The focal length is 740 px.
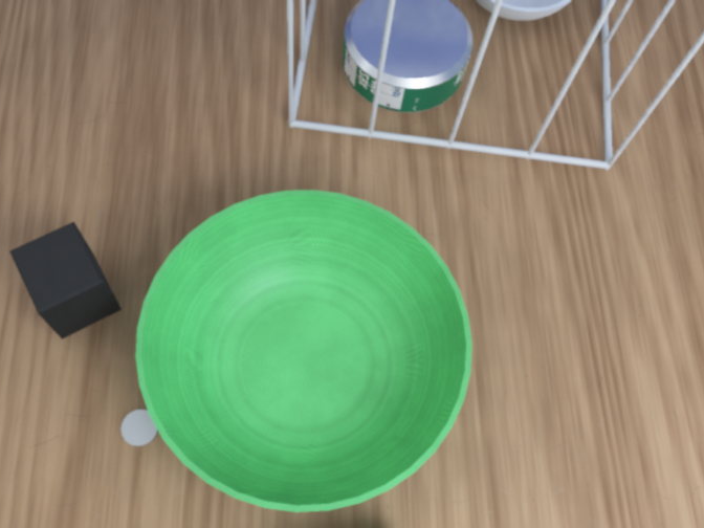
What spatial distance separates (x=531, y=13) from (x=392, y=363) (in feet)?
0.858

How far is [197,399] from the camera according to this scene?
1.303ft

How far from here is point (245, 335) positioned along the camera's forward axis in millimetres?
429

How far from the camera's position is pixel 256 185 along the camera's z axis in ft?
1.554

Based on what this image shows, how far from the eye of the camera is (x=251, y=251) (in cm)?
42.9

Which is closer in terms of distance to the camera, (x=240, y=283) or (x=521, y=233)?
(x=240, y=283)

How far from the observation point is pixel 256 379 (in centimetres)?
41.9

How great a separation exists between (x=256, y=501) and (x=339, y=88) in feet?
0.932

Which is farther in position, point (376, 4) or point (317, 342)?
point (376, 4)

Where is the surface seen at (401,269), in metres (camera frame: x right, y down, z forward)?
(0.028, 0.003, 0.424)

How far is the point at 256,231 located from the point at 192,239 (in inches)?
1.56

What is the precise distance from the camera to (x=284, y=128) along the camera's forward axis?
49.2 centimetres

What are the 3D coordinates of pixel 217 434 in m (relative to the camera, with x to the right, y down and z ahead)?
(-0.071, 0.090, 0.390)

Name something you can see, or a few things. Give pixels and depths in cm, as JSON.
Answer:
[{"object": "bowl", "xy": [304, 350], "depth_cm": 42.8}, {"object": "block", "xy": [65, 281], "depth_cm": 39.0}, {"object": "coin", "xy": [138, 429], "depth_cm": 40.6}, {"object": "can", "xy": [412, 52], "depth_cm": 48.0}]

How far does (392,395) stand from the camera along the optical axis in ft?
1.360

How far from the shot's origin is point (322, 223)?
1.403ft

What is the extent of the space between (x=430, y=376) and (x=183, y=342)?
0.445 ft
